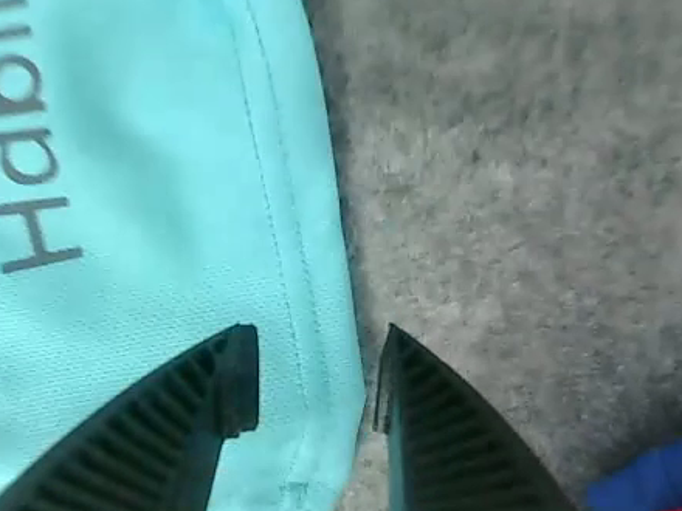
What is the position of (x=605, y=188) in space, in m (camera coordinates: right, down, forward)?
(0.065, -0.017, 0.177)

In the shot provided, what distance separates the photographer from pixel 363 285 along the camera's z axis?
0.18 meters

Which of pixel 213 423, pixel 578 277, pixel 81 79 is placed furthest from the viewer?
pixel 578 277

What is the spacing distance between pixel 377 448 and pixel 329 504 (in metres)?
0.02

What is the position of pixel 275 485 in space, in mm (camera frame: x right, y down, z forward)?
(-19, 65, 200)

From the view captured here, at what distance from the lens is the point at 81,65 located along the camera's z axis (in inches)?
6.24

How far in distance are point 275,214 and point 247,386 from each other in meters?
0.06

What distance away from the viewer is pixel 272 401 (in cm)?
18.7

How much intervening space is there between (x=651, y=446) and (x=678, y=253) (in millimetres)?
58

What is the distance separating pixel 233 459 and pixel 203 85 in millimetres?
101

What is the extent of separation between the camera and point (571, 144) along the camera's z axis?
172 mm

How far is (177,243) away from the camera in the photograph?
17.2 cm

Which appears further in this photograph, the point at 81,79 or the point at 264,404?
the point at 264,404

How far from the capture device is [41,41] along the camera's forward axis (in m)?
0.16

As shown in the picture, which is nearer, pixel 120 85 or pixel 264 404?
pixel 120 85

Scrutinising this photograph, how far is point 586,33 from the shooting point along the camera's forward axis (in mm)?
164

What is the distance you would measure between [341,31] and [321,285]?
0.205 feet

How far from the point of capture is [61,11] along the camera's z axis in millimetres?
156

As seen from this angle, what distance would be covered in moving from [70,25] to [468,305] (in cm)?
12.0

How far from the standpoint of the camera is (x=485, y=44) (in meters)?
0.16

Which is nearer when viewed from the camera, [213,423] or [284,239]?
[213,423]

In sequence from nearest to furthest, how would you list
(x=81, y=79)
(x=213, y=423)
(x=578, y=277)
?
1. (x=213, y=423)
2. (x=81, y=79)
3. (x=578, y=277)

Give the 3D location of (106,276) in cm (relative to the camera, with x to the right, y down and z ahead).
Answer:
(-5.8, 0.5, 17.1)
